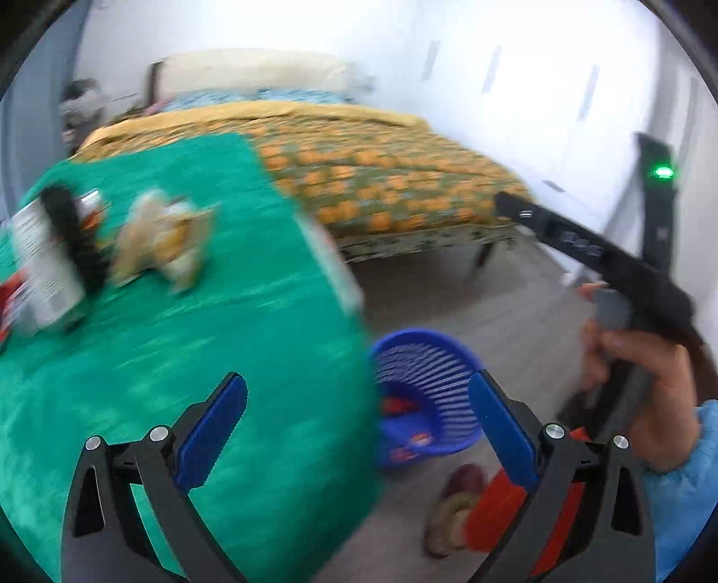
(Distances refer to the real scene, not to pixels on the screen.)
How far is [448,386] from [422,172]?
1.879 feet

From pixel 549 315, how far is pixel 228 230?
53.93 inches

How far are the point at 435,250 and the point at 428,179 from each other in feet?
1.978

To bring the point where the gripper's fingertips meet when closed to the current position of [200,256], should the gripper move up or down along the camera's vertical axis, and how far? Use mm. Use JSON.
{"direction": "up", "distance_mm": 74}

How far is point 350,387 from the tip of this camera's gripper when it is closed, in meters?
0.043

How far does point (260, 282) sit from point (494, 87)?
7.299 feet

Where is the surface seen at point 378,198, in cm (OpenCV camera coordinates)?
(4.3, -23.9, 61.9)

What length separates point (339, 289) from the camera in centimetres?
22.6

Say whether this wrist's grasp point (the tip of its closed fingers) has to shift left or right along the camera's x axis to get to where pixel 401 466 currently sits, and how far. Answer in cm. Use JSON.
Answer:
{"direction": "right", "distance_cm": 9.5}

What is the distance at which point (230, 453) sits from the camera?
11.8 cm

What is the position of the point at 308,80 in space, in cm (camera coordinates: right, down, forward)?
(-43.8, -183.4, 173.2)

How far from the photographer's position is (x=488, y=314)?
1015mm

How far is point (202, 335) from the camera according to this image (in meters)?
0.167

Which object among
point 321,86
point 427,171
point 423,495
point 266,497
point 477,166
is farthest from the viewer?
point 321,86

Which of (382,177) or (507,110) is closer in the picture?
(382,177)

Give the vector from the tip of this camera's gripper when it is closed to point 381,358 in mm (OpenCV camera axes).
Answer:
(44, 88, 430)

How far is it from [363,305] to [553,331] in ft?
2.894

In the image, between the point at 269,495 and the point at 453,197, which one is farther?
the point at 453,197

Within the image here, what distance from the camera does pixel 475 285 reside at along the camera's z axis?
3.733 ft

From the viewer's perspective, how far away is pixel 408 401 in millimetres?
645

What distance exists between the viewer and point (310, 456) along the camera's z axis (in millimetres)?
129

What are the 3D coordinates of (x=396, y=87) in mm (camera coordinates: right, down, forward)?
(373, -2204, 2214)

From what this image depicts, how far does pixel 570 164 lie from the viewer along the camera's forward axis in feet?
3.866

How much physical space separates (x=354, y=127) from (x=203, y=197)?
88.5 cm

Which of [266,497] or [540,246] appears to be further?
[540,246]

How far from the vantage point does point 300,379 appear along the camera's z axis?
0.162 m

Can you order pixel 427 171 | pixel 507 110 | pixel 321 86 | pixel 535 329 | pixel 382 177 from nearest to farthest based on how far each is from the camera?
pixel 382 177 < pixel 427 171 < pixel 535 329 < pixel 507 110 < pixel 321 86
